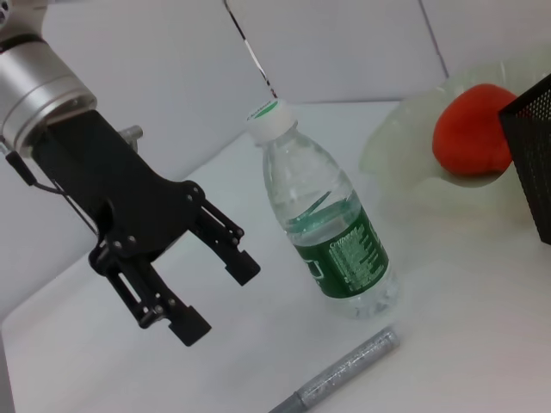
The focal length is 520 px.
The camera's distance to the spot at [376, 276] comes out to 387 mm.
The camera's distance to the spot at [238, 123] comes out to 956 mm.
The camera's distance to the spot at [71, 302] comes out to 716 mm.
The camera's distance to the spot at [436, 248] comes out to 432 mm.
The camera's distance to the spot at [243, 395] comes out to 403 mm.
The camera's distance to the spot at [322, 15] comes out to 733 mm.
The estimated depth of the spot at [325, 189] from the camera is 357 mm.
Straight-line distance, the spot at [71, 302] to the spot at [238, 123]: 426 mm.
